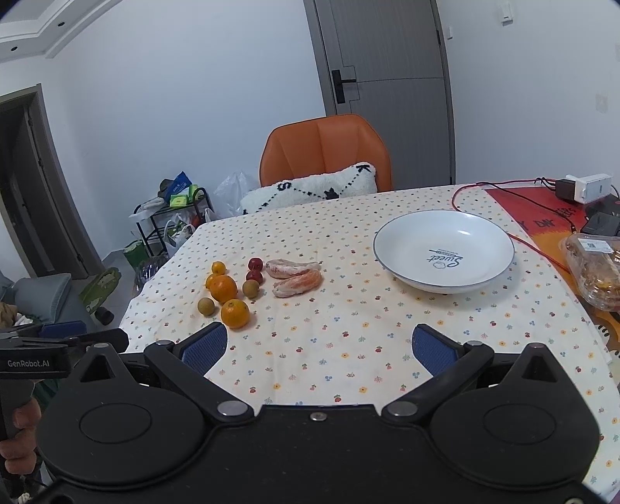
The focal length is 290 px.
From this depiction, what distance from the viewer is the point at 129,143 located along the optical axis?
1879 mm

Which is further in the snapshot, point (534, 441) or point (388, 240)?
point (388, 240)

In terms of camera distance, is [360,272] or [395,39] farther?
[395,39]

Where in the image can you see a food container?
(593, 271)

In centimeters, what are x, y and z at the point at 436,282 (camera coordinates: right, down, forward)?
(15.7, 3.5, 36.0)

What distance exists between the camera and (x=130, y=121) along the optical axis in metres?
1.779

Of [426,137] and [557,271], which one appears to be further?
[426,137]

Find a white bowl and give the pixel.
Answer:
(391,264)

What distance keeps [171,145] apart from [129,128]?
1.502 feet

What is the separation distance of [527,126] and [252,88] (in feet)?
5.478

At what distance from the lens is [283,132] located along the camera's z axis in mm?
1026

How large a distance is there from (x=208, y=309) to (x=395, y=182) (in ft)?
6.164

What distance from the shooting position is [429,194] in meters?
0.619

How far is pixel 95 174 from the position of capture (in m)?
2.013

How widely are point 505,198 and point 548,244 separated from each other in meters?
0.196

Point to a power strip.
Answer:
(589, 188)

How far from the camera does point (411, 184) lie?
6.608 feet

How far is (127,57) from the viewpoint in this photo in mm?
1482

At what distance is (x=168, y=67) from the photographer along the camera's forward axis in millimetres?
1577

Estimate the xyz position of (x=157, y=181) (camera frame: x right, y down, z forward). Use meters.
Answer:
(-1.323, -0.616, 2.067)
